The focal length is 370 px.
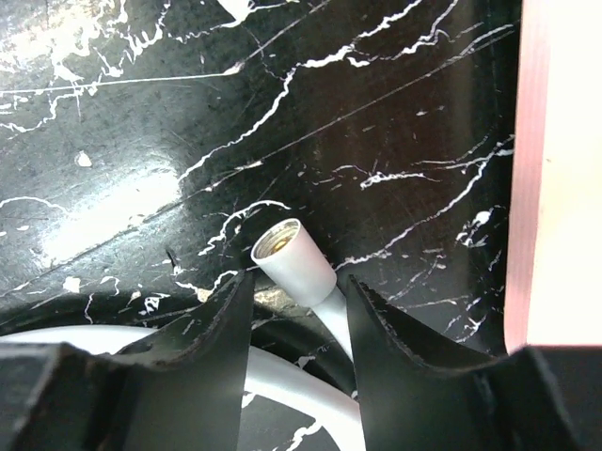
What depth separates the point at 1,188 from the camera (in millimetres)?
126

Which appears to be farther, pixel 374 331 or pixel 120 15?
pixel 120 15

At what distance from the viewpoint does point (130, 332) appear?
13.4cm

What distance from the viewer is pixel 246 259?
0.151 metres

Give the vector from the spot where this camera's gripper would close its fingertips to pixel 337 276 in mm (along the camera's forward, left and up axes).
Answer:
(12, -16, -1)

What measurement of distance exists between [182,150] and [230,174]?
0.019 meters

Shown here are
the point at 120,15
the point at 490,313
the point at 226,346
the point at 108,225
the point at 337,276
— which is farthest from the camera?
the point at 490,313

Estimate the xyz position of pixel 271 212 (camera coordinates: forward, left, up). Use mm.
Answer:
(146, 13, 7)

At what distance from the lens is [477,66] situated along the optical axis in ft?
0.468

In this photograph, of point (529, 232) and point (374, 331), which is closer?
point (374, 331)

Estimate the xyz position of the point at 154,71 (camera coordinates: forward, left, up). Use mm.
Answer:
(123, 50, 53)

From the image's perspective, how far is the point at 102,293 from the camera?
0.472ft

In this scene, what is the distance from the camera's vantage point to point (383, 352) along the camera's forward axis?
75 millimetres

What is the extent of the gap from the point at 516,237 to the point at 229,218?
0.116 m

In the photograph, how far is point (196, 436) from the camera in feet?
0.224

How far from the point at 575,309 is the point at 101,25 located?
0.691ft

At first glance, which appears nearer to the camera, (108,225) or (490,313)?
(108,225)

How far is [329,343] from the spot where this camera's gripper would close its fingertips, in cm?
4.2

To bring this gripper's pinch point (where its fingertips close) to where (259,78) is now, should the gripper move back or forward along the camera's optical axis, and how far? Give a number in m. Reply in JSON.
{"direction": "back", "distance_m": 0.019}

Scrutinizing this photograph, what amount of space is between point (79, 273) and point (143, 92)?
0.238ft

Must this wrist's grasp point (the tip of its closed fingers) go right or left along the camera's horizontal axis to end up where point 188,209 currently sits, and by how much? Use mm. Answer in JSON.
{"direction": "left", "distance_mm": 42}

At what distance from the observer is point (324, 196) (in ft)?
0.486

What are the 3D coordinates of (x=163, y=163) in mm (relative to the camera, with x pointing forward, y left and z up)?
(133, 51, 24)

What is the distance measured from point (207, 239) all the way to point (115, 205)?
0.035m

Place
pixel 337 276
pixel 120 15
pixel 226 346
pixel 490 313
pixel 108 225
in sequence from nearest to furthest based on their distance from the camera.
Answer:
1. pixel 226 346
2. pixel 120 15
3. pixel 108 225
4. pixel 337 276
5. pixel 490 313

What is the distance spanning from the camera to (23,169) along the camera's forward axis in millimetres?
125
